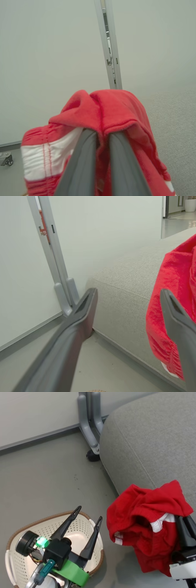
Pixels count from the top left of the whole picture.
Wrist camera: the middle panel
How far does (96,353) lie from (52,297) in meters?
0.38

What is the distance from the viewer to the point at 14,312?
802 mm

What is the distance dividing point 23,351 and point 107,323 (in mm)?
508

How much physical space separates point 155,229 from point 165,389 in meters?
1.22

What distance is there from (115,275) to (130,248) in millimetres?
671

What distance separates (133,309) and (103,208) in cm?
71.4

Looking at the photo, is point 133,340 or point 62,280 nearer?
point 133,340

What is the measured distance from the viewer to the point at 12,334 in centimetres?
83.0

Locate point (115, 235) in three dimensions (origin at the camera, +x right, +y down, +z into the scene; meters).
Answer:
(0.116, -0.387, 1.042)

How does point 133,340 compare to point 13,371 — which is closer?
point 133,340

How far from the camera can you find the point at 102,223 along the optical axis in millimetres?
954

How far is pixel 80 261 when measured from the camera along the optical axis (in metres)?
0.94

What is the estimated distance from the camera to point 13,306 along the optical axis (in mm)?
792

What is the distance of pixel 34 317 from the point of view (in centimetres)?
87.5

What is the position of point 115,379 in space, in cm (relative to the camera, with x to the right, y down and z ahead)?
(7.0, 34.8, 62.4)

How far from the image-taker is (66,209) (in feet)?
2.62

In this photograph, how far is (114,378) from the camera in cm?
63.2

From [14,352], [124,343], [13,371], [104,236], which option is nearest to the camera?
[124,343]

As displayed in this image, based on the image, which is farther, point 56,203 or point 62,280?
point 62,280

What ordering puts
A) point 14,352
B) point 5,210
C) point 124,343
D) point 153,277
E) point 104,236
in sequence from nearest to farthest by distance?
point 153,277, point 124,343, point 5,210, point 14,352, point 104,236

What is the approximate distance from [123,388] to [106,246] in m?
0.80

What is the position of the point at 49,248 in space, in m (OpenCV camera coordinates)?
(-0.231, -0.221, 0.810)

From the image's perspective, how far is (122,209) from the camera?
1.02m
